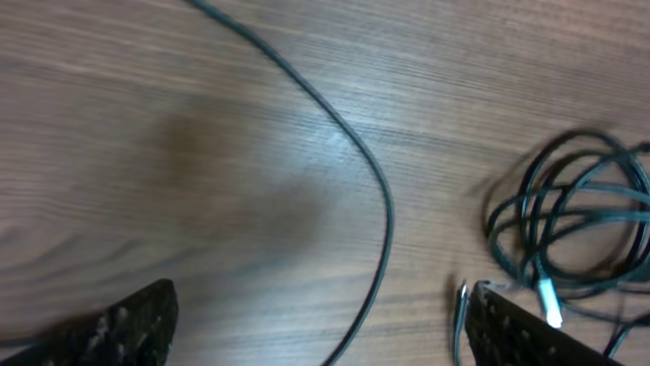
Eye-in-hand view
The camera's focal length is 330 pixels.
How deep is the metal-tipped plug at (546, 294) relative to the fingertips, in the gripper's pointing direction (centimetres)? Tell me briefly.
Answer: Approx. 9.3 cm.
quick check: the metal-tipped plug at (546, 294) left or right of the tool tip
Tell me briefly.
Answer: Right, as far as I can tell.
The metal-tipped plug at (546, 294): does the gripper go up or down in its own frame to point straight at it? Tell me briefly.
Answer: Move the gripper down.
